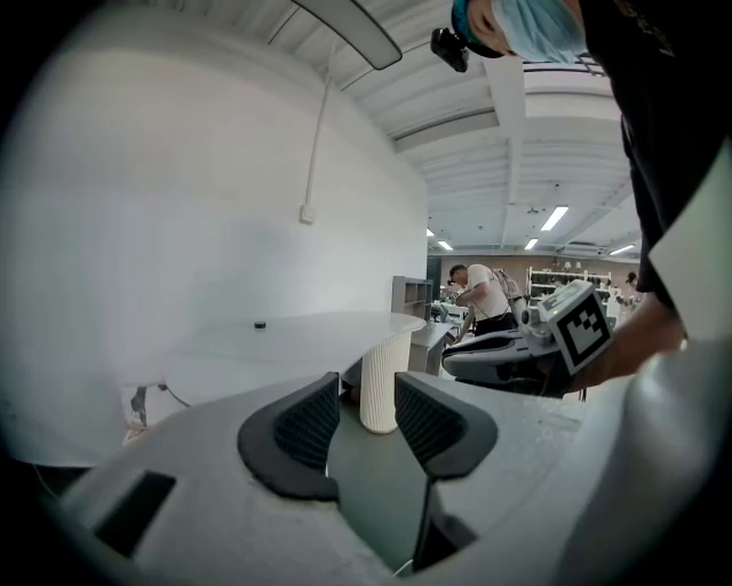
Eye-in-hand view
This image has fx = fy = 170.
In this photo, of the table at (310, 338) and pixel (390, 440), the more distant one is pixel (390, 440).
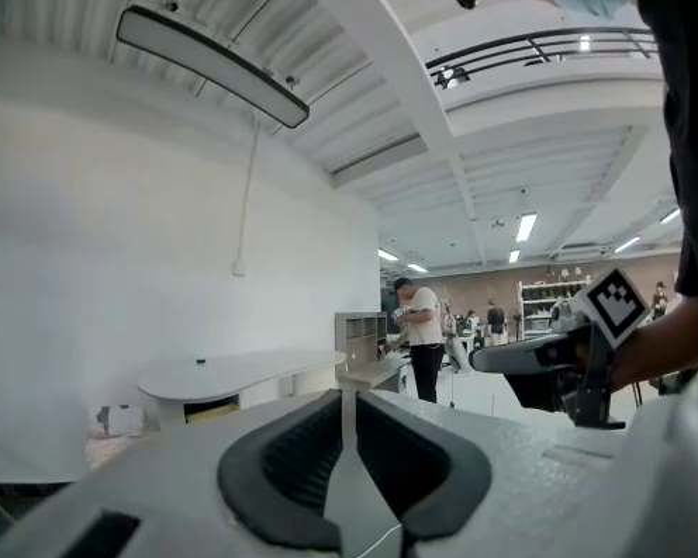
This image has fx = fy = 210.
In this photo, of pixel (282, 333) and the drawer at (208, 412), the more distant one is pixel (282, 333).
